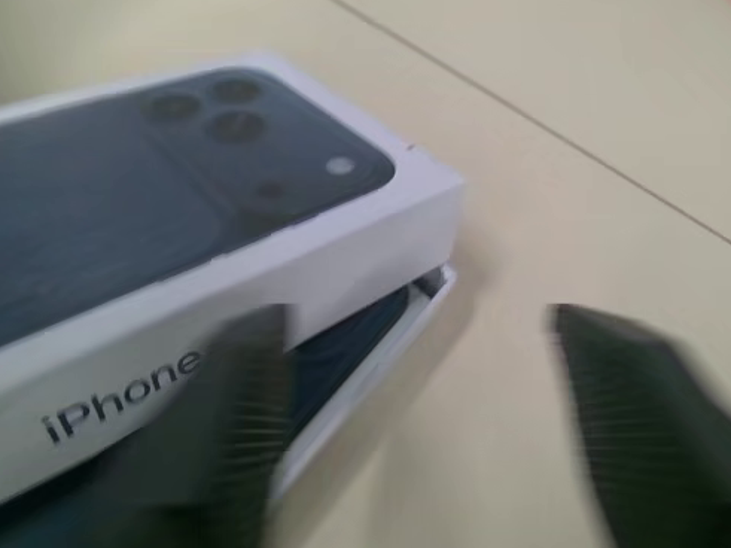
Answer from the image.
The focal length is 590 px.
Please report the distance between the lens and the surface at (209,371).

Roughly 7.6 cm from the viewpoint.

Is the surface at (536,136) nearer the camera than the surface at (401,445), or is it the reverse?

the surface at (401,445)

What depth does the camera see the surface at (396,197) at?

Estimated at 13.9 cm.

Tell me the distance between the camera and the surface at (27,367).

Estimated at 9.3 cm.

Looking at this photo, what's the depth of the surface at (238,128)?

It's about 15.4 cm away.

